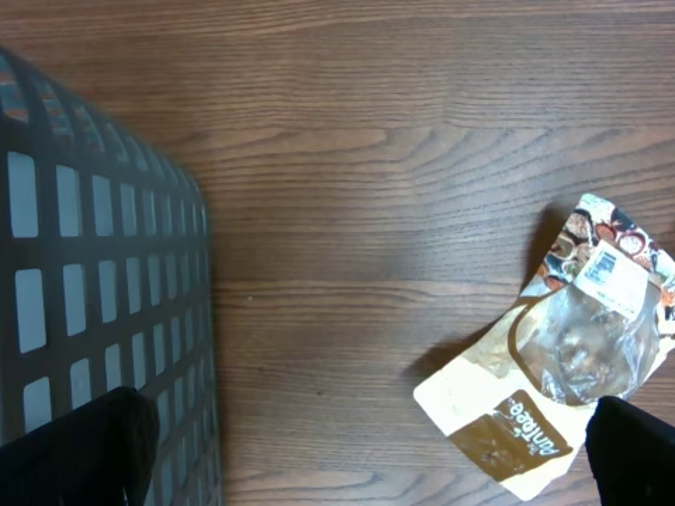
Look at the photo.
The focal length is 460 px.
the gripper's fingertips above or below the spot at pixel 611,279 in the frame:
below
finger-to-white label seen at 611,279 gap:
28.2cm
